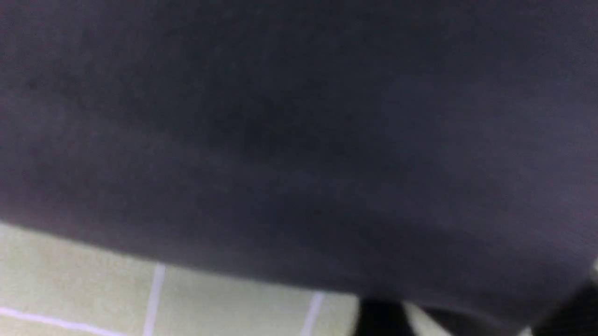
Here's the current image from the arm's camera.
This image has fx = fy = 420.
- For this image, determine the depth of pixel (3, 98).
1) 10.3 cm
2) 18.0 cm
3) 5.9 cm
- 1
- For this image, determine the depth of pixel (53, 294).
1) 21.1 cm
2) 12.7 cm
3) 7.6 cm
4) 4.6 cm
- 2
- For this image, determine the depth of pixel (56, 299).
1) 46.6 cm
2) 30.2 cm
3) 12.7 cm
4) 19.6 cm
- 3
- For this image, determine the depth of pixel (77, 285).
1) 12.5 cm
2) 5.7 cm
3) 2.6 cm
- 1
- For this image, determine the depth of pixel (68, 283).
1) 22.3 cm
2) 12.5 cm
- 2
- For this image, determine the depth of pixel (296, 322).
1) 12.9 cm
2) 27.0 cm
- 1
